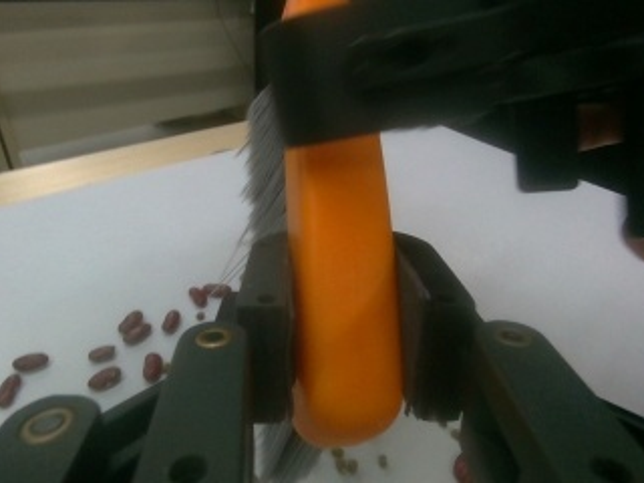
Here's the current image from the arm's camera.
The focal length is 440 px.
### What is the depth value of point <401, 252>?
0.094 m

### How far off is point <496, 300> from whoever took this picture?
0.285 m

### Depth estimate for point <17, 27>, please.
1.086 m

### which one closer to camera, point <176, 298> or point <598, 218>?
point <176, 298>

